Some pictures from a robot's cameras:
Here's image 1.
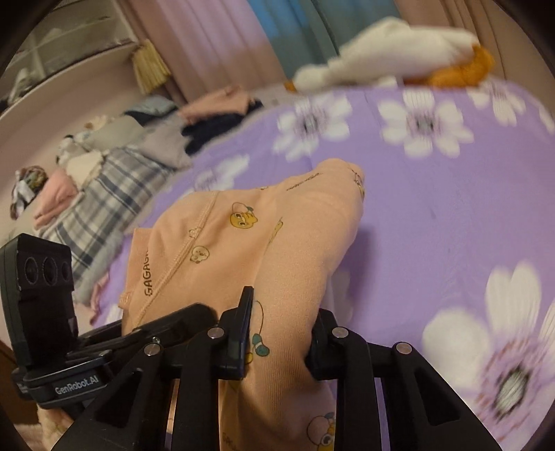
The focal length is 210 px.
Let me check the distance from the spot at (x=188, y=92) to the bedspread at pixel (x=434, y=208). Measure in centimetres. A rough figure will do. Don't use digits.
One hundred seventy-three centimetres.
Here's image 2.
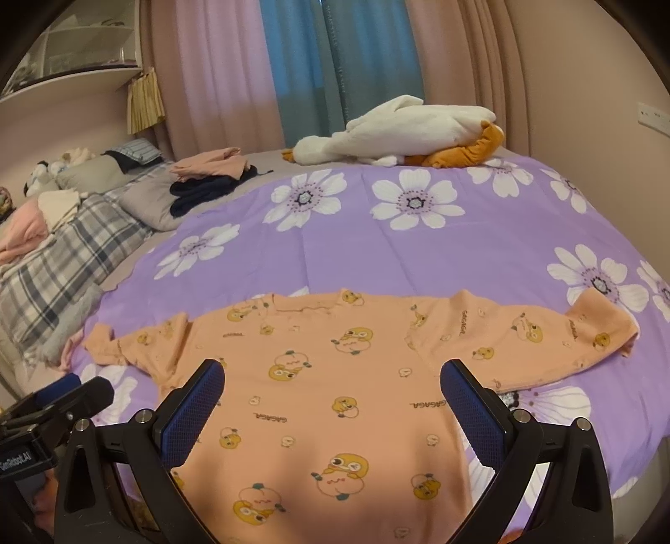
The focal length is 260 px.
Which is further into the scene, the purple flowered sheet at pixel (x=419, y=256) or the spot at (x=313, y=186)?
The spot at (x=313, y=186).
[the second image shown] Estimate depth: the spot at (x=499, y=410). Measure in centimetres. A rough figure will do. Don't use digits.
Seven centimetres.
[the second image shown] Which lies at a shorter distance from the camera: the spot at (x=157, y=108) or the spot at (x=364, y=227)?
The spot at (x=364, y=227).
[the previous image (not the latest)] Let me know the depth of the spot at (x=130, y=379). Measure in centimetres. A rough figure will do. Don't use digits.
Four centimetres.
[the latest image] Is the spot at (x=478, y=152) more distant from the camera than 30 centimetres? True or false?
True.
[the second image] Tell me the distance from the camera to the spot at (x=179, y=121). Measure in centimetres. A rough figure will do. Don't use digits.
One hundred eighteen centimetres.
